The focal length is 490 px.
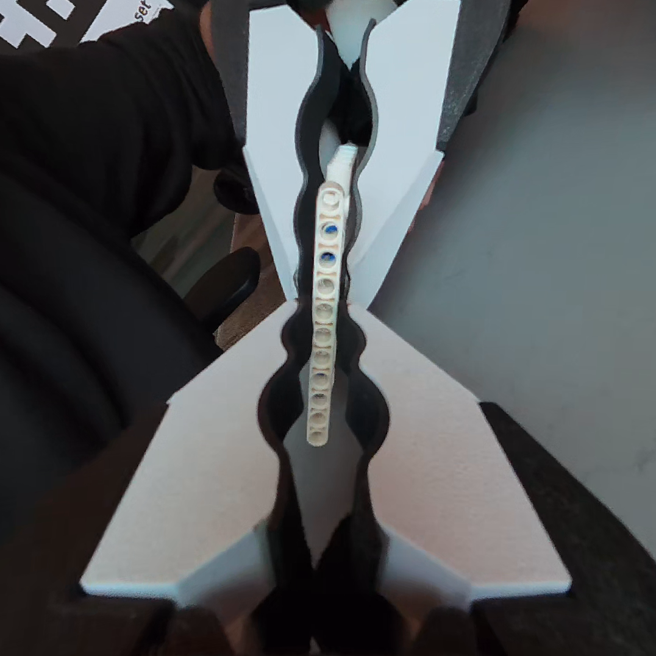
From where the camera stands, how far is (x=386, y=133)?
0.152 m

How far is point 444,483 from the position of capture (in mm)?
77

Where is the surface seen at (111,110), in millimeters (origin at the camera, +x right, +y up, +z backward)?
(-167, 165, -392)

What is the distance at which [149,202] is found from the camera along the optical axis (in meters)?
0.450

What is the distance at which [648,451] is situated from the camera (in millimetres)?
111

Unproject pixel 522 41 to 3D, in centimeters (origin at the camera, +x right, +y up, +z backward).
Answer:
(8.3, 12.1, -21.9)

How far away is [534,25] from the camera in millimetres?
218

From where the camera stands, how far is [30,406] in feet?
0.893

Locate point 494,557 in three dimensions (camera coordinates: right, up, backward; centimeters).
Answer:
(2.3, -3.2, -6.5)

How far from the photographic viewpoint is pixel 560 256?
0.154 metres

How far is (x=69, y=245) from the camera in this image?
0.338 m

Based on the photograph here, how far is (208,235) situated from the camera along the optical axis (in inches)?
121.94
